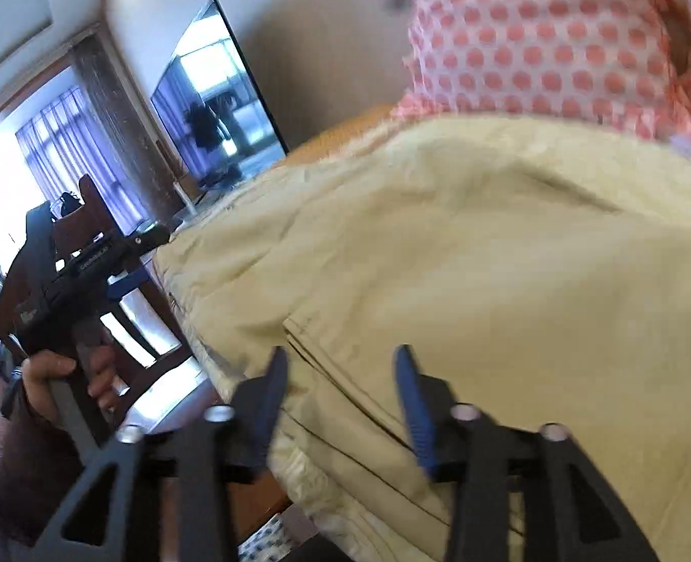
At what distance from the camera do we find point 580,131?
244 millimetres

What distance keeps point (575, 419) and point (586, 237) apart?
109 mm

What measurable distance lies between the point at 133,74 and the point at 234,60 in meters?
2.680

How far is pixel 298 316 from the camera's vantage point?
0.551ft

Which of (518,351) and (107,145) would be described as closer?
(518,351)

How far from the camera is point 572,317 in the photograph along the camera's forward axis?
11.2 cm

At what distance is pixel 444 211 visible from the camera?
0.202 meters

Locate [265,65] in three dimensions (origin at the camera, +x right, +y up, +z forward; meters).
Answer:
(-0.270, 0.734, 0.847)

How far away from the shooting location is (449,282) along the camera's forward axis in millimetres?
157

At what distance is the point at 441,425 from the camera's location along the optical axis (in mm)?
73

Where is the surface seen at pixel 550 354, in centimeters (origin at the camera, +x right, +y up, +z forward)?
(8.5, -3.0, 10.5)

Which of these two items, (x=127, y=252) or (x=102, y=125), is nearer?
(x=127, y=252)

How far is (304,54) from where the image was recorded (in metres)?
0.716

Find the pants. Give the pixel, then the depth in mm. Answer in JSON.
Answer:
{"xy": [471, 261], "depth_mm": 162}

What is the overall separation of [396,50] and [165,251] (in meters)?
0.611

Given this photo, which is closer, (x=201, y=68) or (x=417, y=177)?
(x=417, y=177)

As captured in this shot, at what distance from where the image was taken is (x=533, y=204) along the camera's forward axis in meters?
0.176

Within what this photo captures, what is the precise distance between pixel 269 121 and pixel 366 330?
881mm
